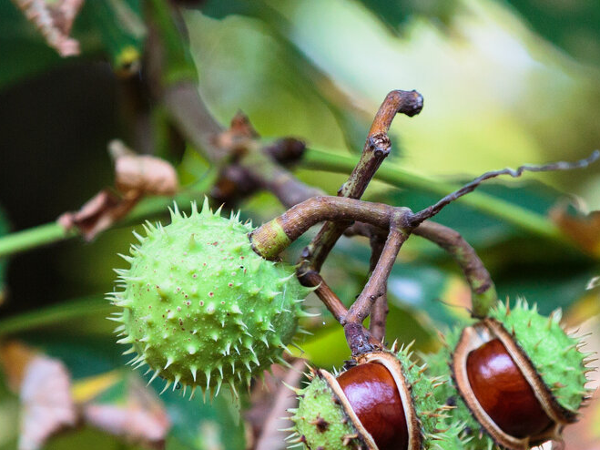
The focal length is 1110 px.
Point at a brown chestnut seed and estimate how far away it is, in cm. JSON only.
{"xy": [505, 388], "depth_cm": 30.9}
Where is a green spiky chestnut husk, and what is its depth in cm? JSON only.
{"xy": [205, 302], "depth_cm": 29.1}
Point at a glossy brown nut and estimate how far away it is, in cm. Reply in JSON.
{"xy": [378, 408], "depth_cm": 27.2}
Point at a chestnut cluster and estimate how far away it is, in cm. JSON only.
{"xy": [438, 420], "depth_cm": 29.0}
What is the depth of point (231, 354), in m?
0.300
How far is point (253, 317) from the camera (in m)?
0.293
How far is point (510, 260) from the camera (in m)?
0.465
